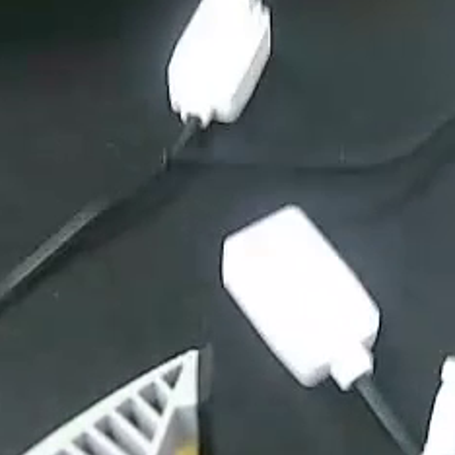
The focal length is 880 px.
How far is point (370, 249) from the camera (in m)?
0.298
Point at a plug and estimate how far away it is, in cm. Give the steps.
Position in the image: (218, 61)
Edge pixels: (191, 18), (269, 46)
Size in pixels = sqrt((269 - 191)^2 + (46 - 18)^2) = 83 px
True size ≈ 3.3 cm
Depth = focal length * true size / size in pixels = 880 * 3.3 / 83 = 35.0 cm
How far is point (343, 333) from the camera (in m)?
0.262
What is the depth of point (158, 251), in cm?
29.7
